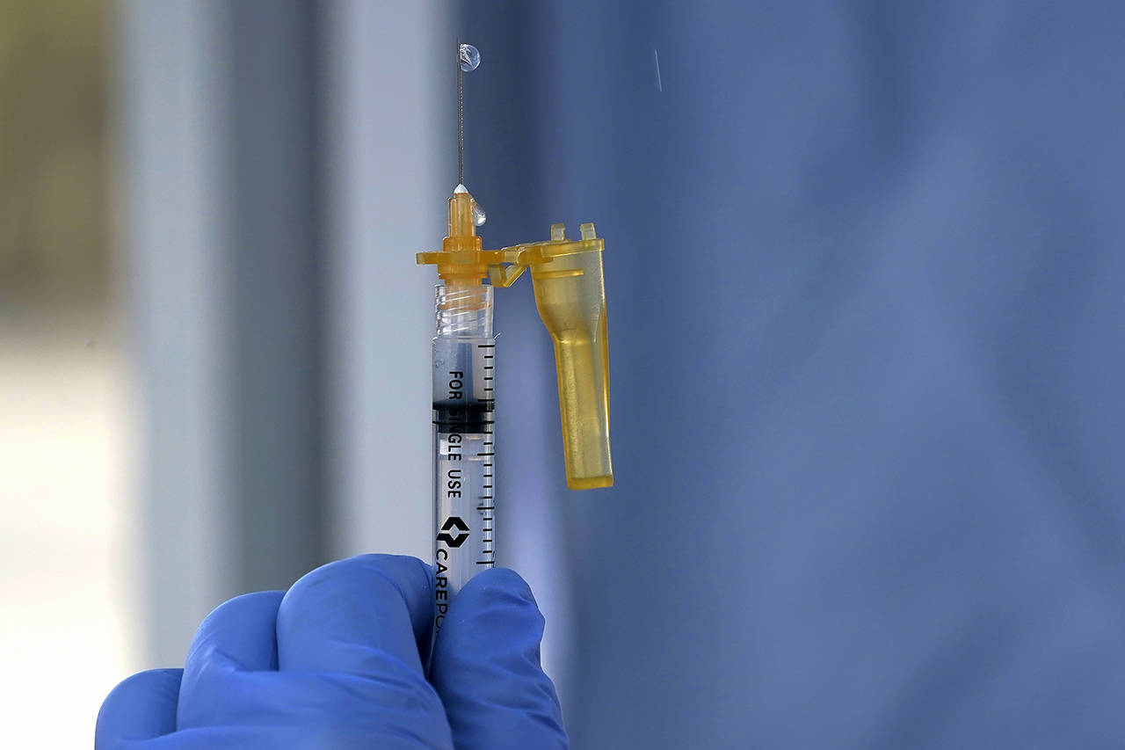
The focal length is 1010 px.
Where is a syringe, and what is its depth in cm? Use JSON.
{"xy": [476, 373], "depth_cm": 16.7}
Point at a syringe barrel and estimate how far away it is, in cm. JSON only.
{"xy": [464, 437], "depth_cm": 16.6}
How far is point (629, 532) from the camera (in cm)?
17.9
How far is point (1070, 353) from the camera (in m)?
0.148
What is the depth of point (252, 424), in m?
0.194
